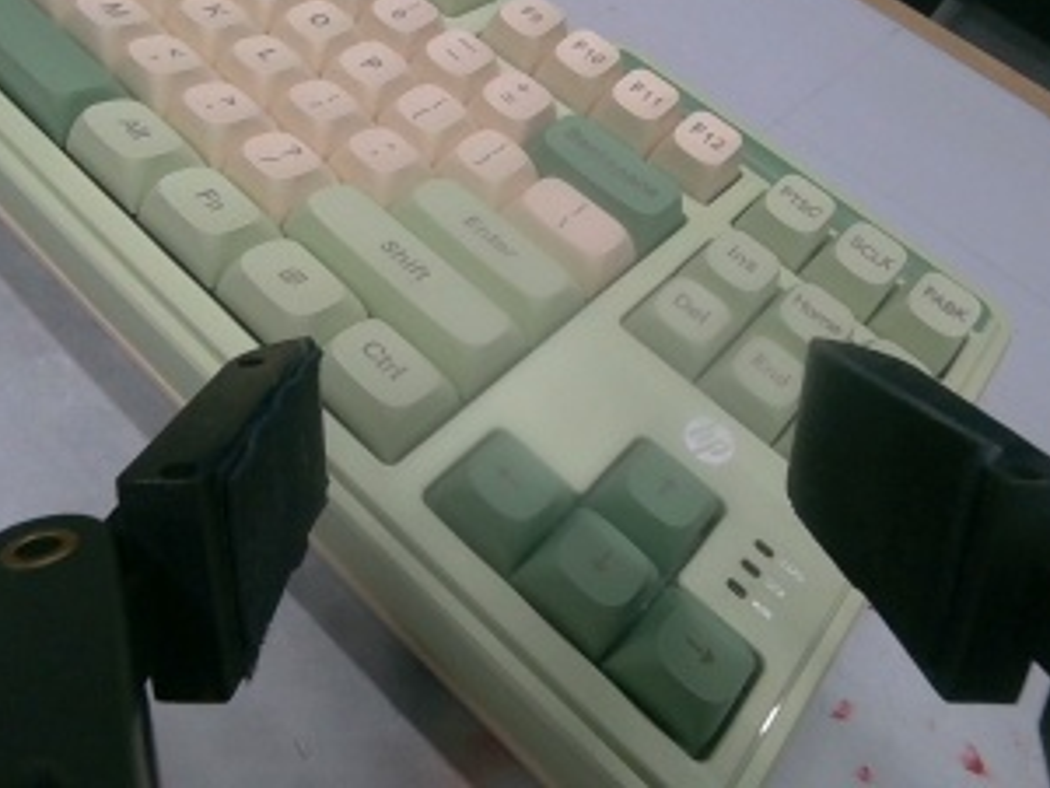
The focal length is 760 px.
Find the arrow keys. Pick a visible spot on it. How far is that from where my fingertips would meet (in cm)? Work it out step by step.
Where the fingertips would meet: pixel (559, 412), depth ≈ 11.2 cm
Arrow keys: pixel (600, 569), depth ≈ 11.6 cm
Forward = object depth - fingertip depth = 11.6 - 11.2 = 0.4 cm
Right of the fingertips ≈ 0.7 cm
Down from the fingertips ≈ 2.4 cm
Distance = √(forward² + right² + down²) = √(0.4² + 0.7² + 2.4²) = 2.5 cm
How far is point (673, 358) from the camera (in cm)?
15.1
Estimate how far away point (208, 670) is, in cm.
6.8
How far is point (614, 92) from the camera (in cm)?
18.5
